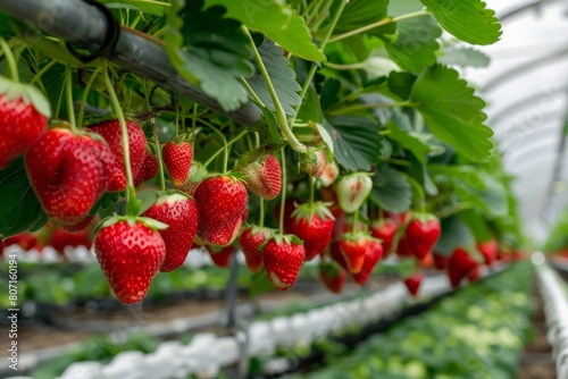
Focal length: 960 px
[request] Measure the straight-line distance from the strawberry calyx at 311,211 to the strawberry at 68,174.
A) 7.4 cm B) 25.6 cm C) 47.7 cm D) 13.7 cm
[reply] B)
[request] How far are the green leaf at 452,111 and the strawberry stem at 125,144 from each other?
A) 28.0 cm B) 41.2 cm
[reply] A)
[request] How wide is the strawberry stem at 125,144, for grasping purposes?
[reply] 0.3 cm.
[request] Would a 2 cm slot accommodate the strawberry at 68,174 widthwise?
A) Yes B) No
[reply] B)
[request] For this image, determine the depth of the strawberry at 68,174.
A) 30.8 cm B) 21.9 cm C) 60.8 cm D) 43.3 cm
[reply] D)
